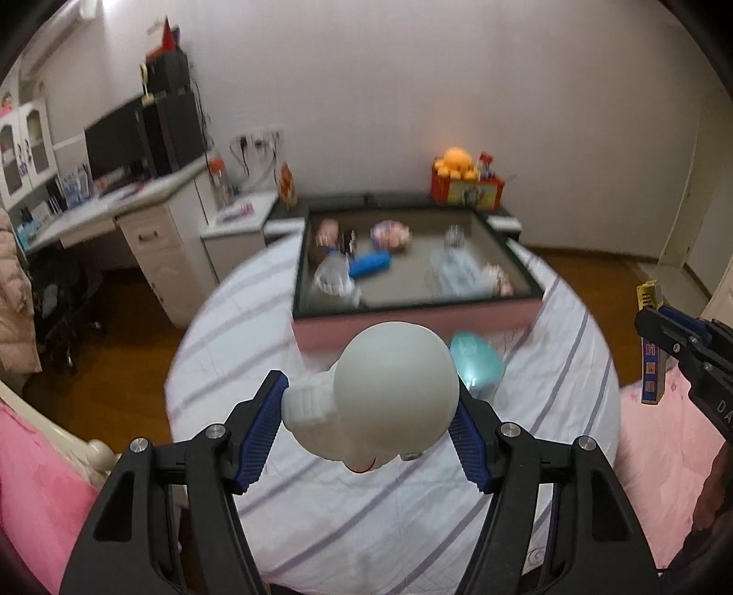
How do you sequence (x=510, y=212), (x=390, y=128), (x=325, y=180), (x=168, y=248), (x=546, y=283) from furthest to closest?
1. (x=510, y=212)
2. (x=325, y=180)
3. (x=390, y=128)
4. (x=168, y=248)
5. (x=546, y=283)

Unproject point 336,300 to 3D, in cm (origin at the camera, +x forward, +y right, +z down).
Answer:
(30.2, -2.4, -0.1)

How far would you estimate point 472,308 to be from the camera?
277 mm

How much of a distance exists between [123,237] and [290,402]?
2.215 metres

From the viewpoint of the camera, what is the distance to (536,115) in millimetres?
1053

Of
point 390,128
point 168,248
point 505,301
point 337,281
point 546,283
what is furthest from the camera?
point 390,128

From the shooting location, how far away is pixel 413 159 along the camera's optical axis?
128.3 cm

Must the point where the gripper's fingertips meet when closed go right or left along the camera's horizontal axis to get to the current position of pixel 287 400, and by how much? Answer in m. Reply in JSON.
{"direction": "left", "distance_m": 0.027}

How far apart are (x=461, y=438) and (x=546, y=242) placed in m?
2.037

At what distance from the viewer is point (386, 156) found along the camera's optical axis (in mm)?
1271

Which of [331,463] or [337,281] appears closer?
[331,463]

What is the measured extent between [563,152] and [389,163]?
1092 millimetres

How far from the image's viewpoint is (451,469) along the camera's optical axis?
0.199 m

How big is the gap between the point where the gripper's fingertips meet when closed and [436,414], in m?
0.060

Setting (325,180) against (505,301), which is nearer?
(505,301)

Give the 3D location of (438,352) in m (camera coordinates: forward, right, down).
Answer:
(0.085, 0.025, 0.016)

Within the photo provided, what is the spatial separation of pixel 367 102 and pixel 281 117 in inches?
16.37

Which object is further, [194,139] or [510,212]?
[510,212]

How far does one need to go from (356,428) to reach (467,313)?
238 millimetres

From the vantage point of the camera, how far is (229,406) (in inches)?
9.67

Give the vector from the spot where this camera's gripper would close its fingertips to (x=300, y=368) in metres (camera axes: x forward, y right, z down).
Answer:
(0.152, -0.061, 0.035)

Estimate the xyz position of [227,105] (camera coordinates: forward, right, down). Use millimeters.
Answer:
(1020, -639, -953)

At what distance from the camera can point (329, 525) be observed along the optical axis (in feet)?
0.551

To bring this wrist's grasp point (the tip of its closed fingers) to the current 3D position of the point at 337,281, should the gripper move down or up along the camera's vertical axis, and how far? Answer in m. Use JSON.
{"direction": "up", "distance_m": 0.058}

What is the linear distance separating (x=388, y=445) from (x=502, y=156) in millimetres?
1634

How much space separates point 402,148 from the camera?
1.243m

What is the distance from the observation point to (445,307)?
274 mm
